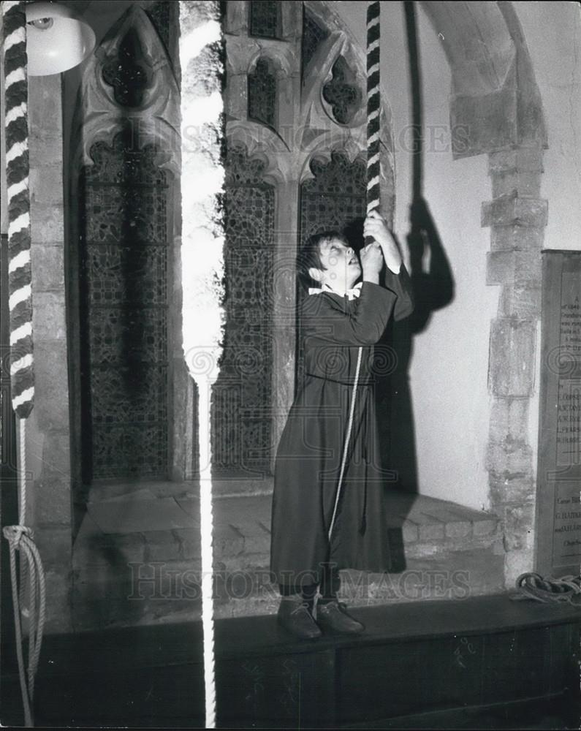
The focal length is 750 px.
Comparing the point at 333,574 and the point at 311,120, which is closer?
the point at 333,574

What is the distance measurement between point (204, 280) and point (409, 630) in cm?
231

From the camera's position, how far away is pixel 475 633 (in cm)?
328

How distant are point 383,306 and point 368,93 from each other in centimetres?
78

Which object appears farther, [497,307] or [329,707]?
[497,307]

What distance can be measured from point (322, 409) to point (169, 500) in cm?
139

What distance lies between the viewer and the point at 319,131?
443 cm

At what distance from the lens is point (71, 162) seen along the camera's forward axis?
4.06 m

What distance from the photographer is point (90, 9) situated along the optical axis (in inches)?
156

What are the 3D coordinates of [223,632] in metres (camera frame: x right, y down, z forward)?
(-0.29, 1.15, 3.23)

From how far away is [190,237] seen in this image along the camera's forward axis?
1465mm

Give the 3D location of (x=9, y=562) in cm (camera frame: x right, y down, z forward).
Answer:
(-131, 91, 348)

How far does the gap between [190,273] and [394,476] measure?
3.41 metres

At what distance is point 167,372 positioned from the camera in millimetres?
4363

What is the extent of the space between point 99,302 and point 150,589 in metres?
1.66

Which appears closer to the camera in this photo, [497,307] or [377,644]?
[377,644]

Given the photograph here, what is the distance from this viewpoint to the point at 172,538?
3471 mm

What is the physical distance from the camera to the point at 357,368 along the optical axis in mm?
3109

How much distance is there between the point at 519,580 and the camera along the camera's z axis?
3.85m

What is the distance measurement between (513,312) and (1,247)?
8.16ft

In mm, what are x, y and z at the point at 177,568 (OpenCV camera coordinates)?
(-511, 920, 3396)
